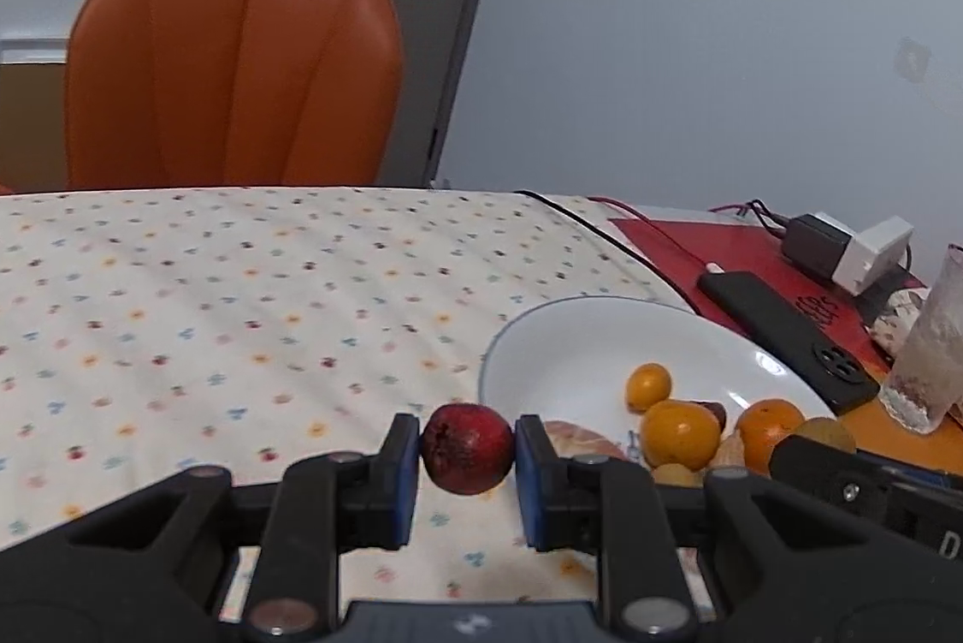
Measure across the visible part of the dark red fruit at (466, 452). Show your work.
Physical span ≈ 2.2 cm
Edge pixels: (466, 403), (466, 494)
Span in the image = 494 - 403 = 91 px
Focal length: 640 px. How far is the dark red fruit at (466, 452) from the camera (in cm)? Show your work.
Depth = focal length · physical span / span in the image = 640 · 2.2 / 91 = 15.5 cm
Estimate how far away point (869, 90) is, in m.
0.759
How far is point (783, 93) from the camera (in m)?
0.906
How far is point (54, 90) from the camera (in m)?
1.356
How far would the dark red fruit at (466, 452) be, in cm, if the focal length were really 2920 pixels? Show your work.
Depth = focal length · physical span / span in the image = 2920 · 2.2 / 91 = 70.6 cm
